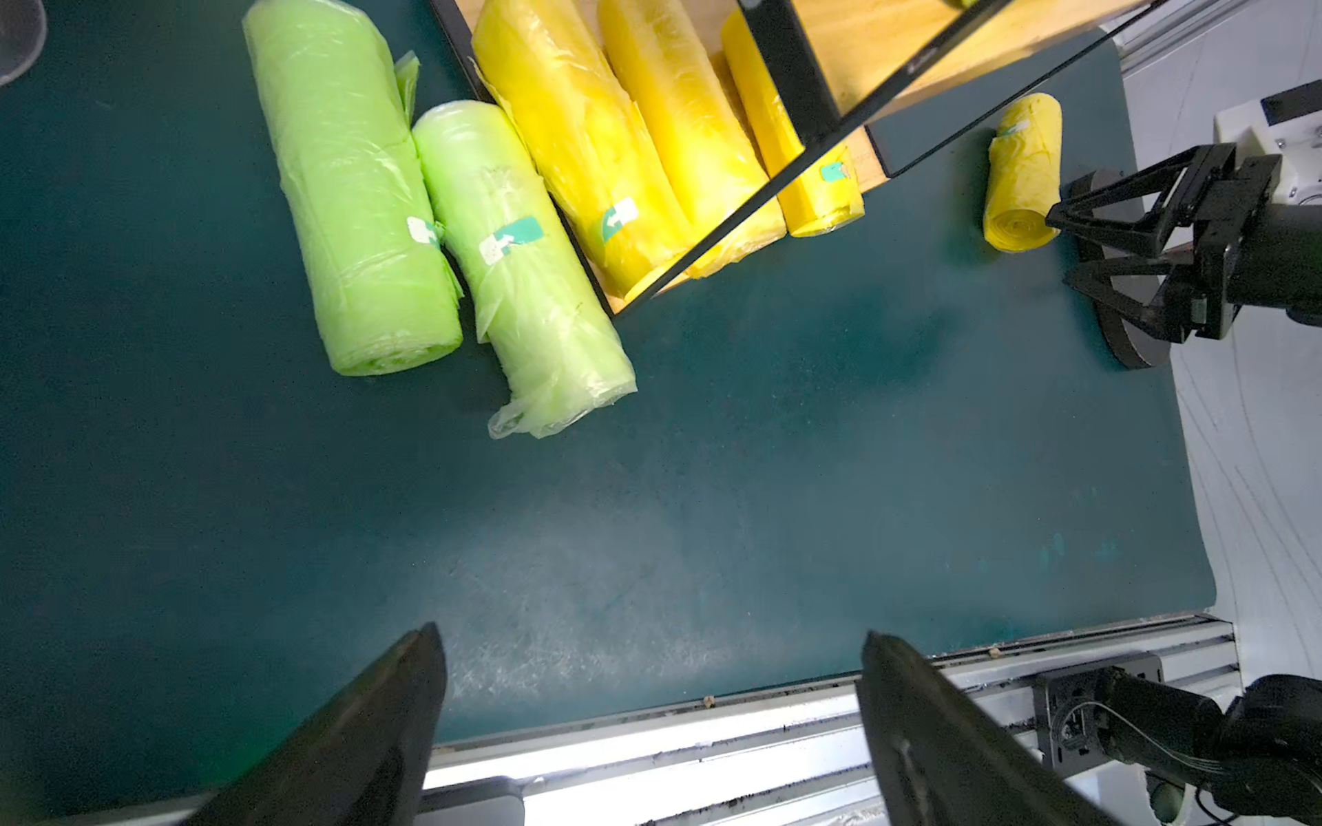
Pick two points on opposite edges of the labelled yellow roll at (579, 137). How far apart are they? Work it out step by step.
Real size ≈ 5.2 cm
Opposite edges: (535, 163), (634, 106)
Size in the image = √((634 − 535)² + (163 − 106)²) = 114 px
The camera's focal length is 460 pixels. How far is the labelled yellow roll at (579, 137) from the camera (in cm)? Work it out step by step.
Depth = focal length × real size / size in the image = 460 × 5.2 / 114 = 21.0 cm
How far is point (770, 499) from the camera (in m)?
0.295
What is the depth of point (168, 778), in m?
0.169
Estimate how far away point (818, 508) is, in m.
0.310
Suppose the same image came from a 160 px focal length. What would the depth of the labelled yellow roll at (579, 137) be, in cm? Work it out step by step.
Depth = focal length × real size / size in the image = 160 × 5.2 / 114 = 7.3 cm
